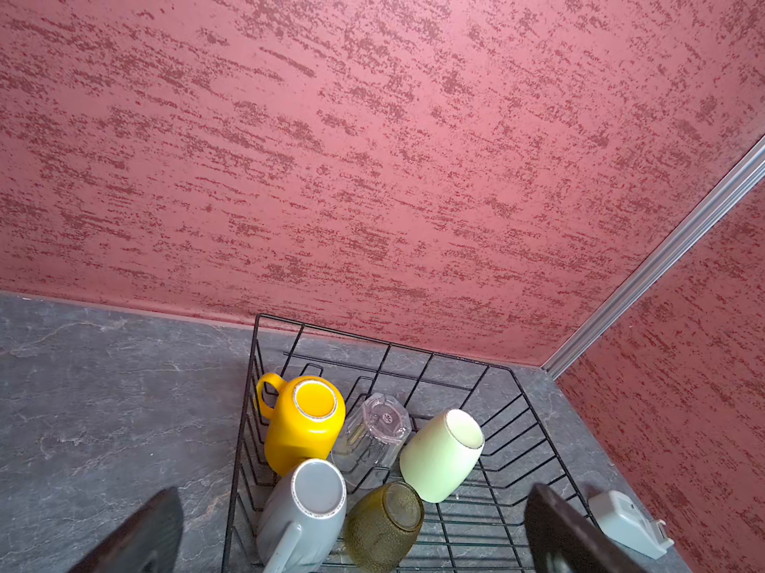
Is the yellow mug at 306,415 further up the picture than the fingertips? Yes.
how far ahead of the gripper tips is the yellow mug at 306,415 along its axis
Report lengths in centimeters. 22.1cm more.
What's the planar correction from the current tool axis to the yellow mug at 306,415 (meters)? You'd move 0.050m left and 0.178m down.
